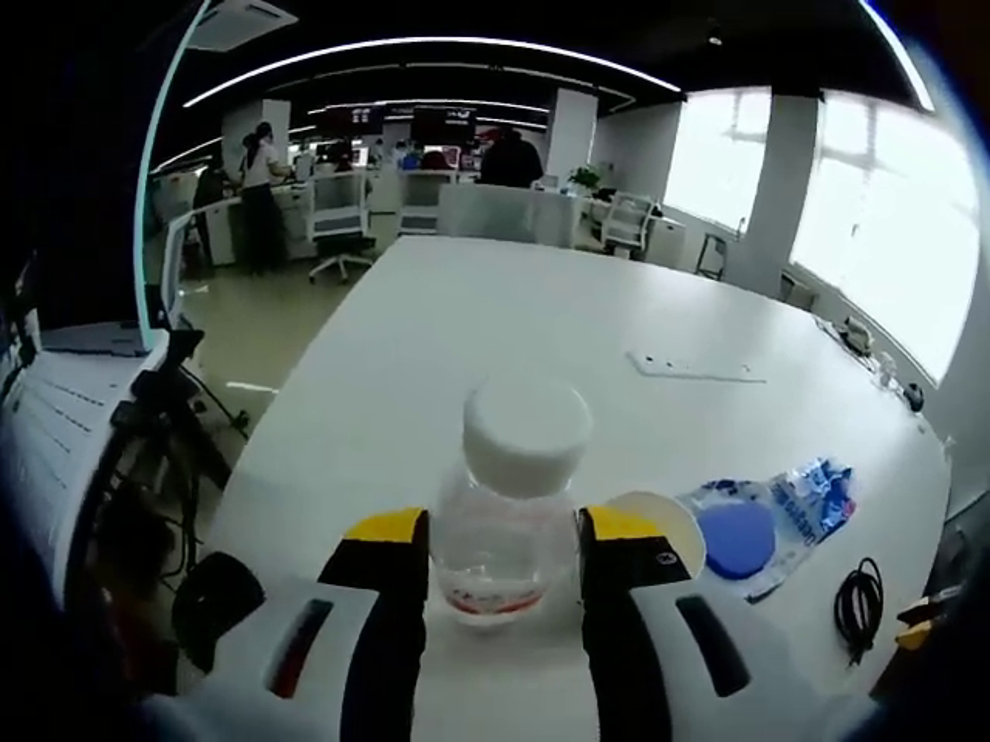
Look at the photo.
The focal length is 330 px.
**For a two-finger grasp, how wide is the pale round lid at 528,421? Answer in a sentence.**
The real-world width of the pale round lid at 528,421 is close to 2.7 cm.

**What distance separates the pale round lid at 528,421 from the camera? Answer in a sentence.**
The picture puts the pale round lid at 528,421 at a depth of 7.0 cm.

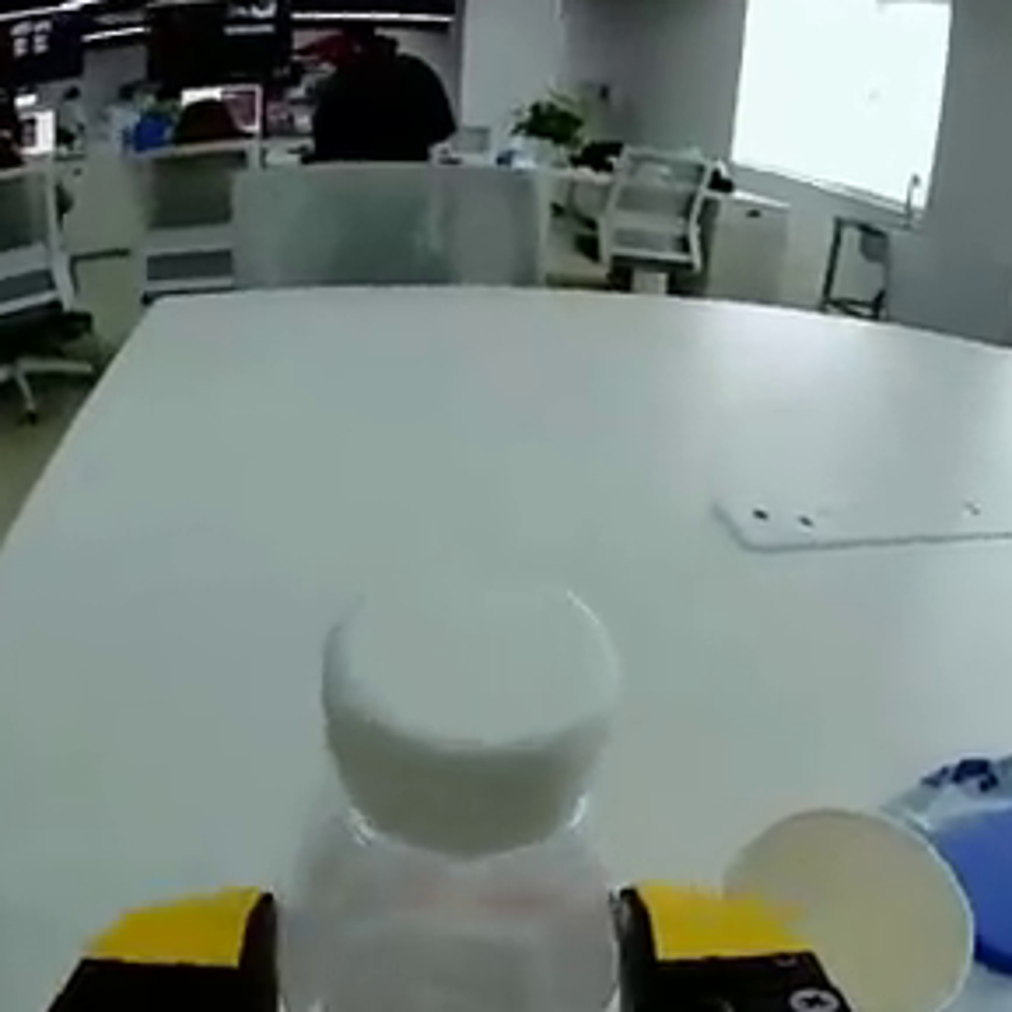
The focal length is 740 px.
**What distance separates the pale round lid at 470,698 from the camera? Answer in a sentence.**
The picture puts the pale round lid at 470,698 at a depth of 6.9 cm.

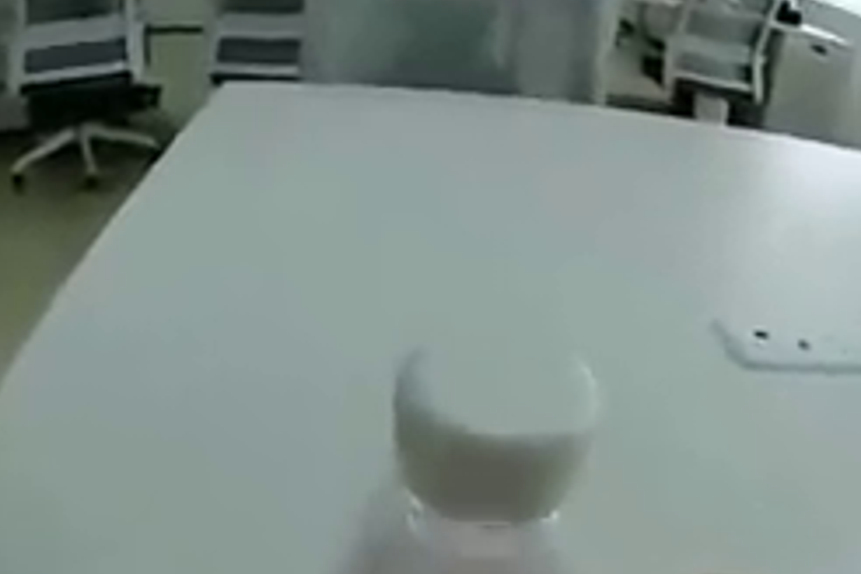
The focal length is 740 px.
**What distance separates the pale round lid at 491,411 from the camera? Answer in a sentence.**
The picture puts the pale round lid at 491,411 at a depth of 10.5 cm.

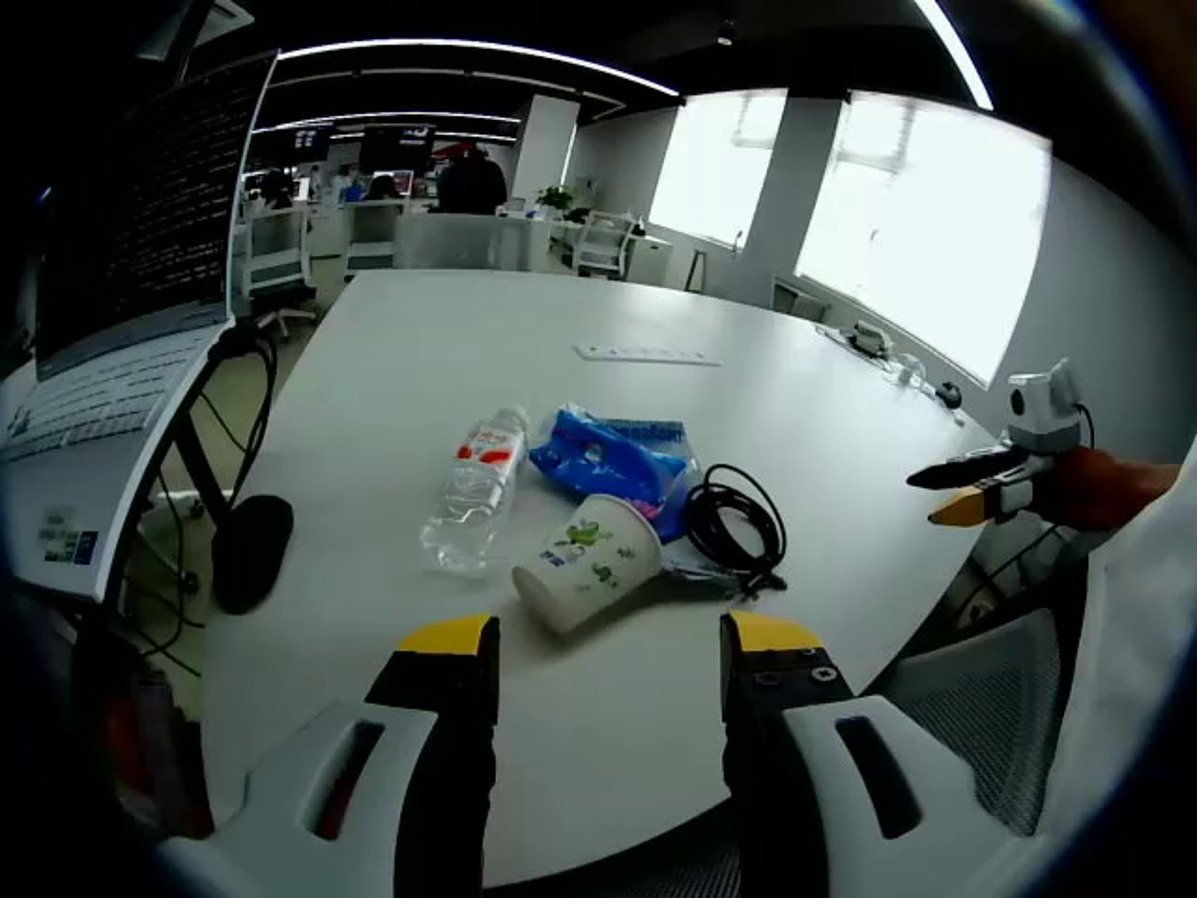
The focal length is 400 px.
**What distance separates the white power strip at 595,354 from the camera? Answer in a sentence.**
The picture puts the white power strip at 595,354 at a depth of 62.2 cm.

